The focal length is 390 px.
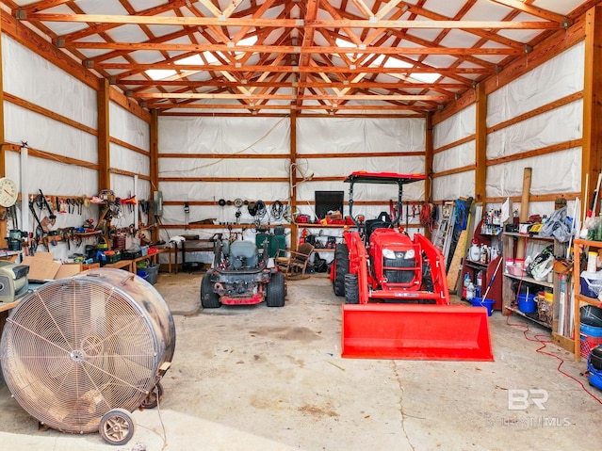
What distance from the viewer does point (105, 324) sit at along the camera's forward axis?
2397mm

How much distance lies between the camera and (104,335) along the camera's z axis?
239 cm

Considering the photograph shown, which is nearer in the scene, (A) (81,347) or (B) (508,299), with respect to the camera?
(A) (81,347)

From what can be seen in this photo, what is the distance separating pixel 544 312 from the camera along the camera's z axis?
4500 mm

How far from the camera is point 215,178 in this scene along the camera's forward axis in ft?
29.5

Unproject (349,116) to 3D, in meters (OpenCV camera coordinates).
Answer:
(1.13, -2.53, 8.99)

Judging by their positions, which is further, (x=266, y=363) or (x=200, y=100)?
(x=200, y=100)

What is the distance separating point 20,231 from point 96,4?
290 cm

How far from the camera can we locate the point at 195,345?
4.03m

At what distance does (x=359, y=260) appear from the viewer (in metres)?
4.65

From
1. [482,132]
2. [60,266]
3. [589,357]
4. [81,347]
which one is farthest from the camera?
[482,132]

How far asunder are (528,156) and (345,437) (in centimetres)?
470

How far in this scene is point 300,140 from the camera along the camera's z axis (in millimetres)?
9102

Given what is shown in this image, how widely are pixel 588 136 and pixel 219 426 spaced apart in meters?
4.52

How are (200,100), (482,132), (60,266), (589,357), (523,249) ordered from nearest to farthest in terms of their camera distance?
(589,357)
(60,266)
(523,249)
(482,132)
(200,100)

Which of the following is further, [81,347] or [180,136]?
[180,136]

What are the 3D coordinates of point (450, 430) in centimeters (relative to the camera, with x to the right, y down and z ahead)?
(95, 131, 247)

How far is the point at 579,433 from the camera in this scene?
2440 millimetres

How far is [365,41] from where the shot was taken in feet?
16.6

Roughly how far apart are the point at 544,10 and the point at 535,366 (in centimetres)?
384

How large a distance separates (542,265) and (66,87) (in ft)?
21.9

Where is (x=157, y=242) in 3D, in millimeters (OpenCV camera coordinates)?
(-3172, 375, 8590)

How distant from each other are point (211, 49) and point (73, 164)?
2658mm
